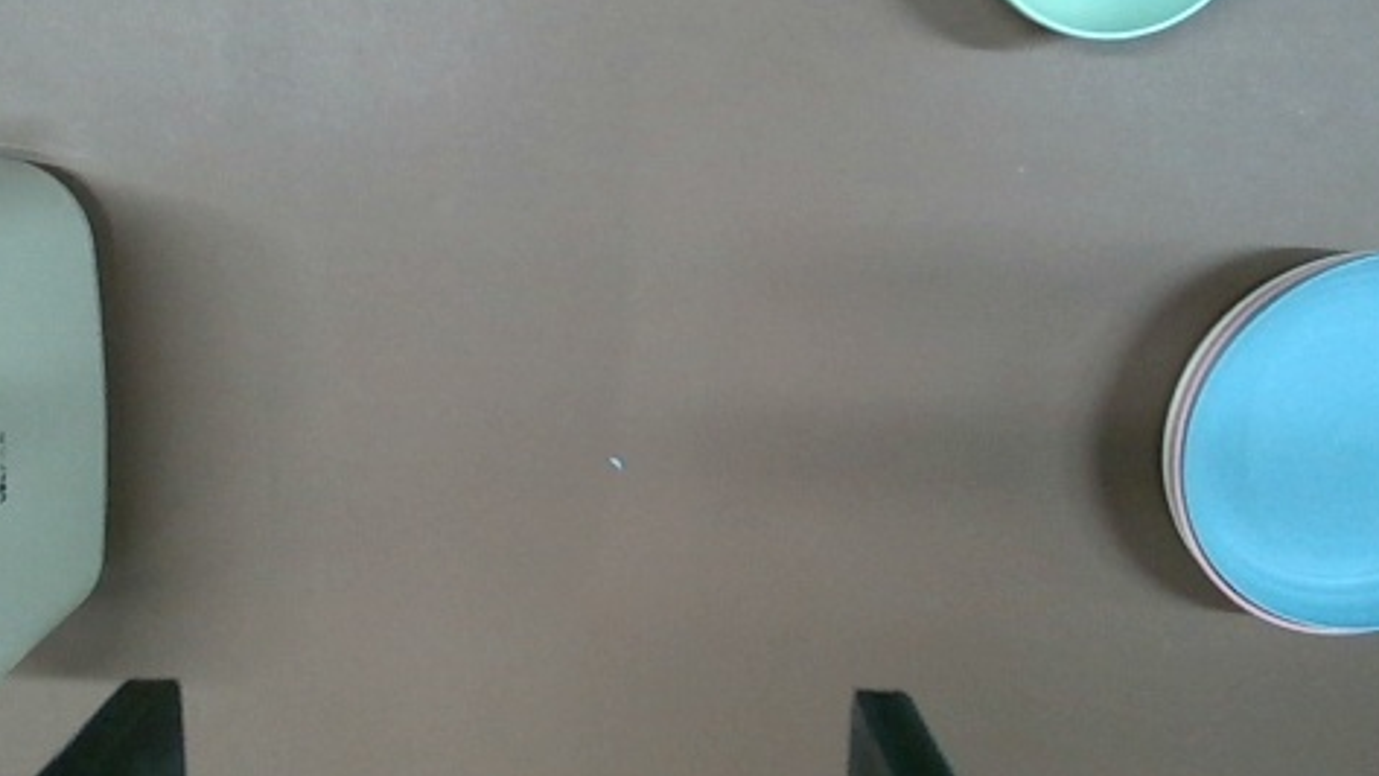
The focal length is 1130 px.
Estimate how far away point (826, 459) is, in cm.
60.0
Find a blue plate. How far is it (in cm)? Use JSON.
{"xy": [1342, 415], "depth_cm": 57.7}
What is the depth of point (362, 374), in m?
0.596
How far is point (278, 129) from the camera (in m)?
0.576
